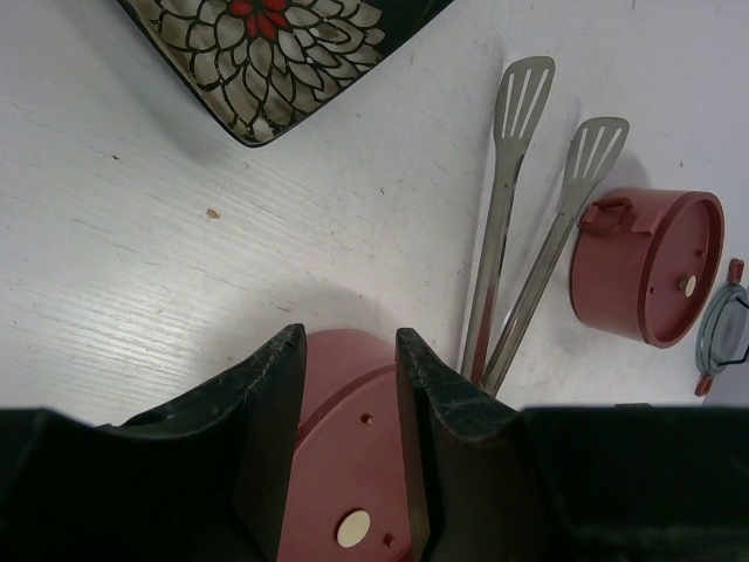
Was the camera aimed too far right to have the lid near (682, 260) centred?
no
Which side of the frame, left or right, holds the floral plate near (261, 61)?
left
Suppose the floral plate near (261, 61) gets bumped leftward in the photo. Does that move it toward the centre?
no
